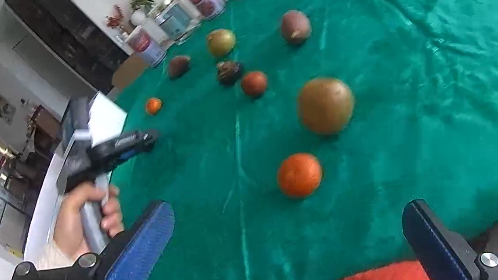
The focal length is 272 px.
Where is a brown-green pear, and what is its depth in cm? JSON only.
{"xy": [325, 106], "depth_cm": 21.5}
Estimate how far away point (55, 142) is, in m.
3.191
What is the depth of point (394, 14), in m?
0.287
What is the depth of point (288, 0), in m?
0.459
